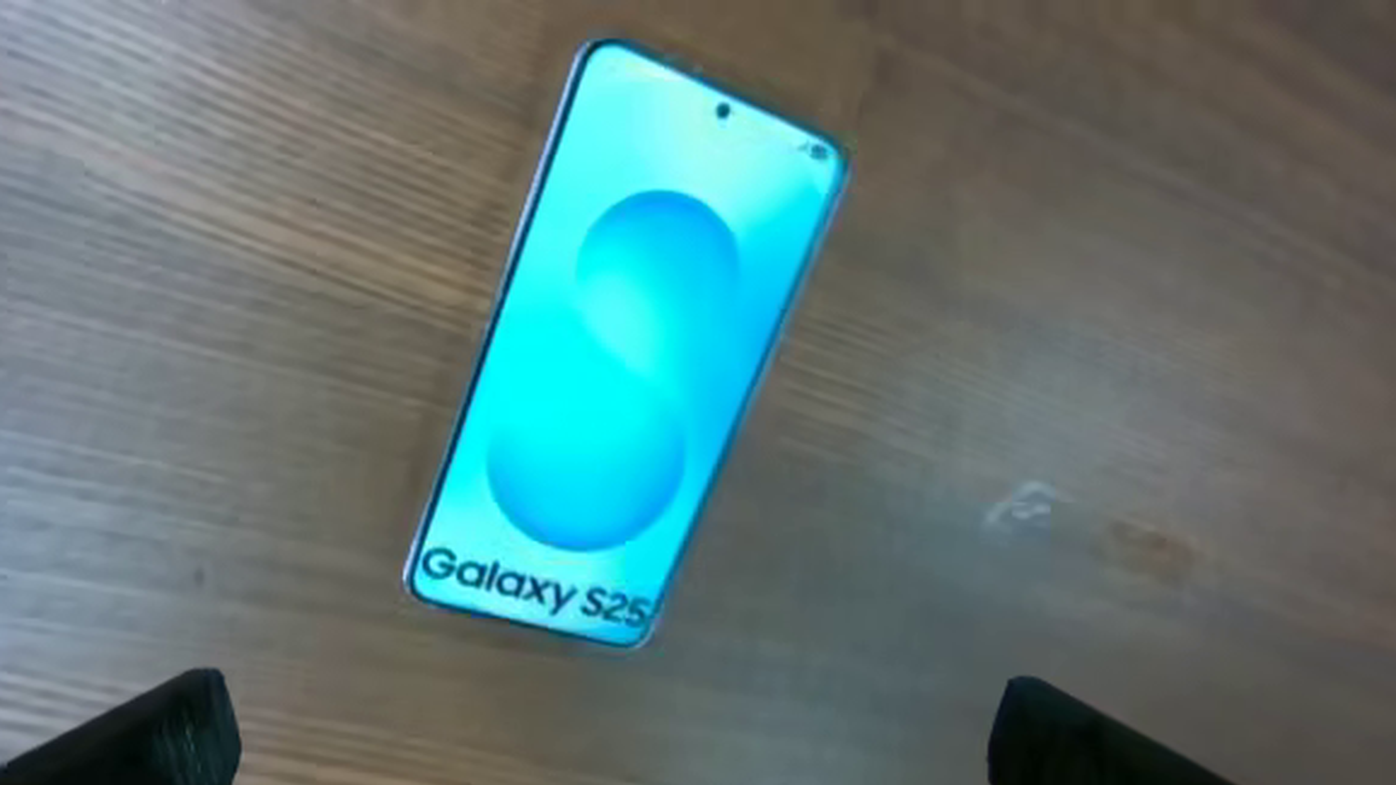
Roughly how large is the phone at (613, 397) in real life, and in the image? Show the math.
Real size ~ 14.3 cm
Opposite edges: (535, 623), (721, 87)
Size in the image = sqrt((721 - 535)**2 + (623 - 87)**2) = 567 px
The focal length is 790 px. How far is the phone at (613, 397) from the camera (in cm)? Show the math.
Depth = focal length * real size / size in the image = 790 * 14.3 / 567 = 19.9 cm
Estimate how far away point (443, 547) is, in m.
0.202
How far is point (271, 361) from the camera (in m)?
0.186
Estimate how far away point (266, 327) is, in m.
0.183
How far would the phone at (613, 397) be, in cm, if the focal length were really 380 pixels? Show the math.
Depth = focal length * real size / size in the image = 380 * 14.3 / 567 = 9.6 cm
